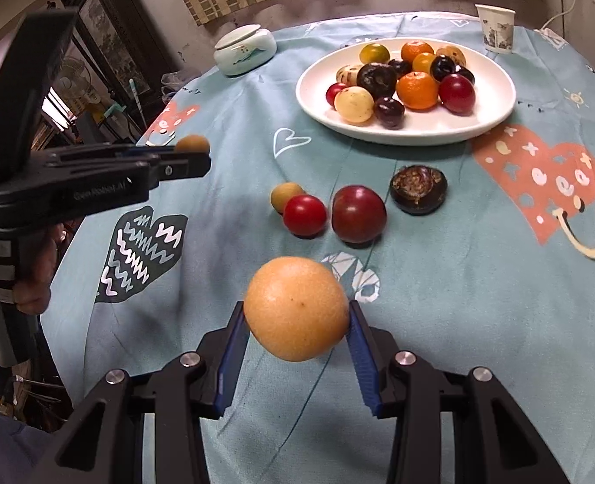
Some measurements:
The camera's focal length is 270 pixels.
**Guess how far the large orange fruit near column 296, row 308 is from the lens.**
Roughly 96 mm

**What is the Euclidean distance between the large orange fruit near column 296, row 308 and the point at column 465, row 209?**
Roughly 152 mm

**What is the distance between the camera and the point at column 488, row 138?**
Roughly 187 mm

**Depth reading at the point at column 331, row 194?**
Roughly 215 mm

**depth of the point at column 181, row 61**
Roughly 1278 mm

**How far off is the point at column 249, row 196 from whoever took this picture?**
Roughly 252 mm

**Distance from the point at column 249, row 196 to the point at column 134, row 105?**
Roughly 1790 mm

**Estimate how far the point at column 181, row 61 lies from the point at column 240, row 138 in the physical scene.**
Roughly 1538 mm

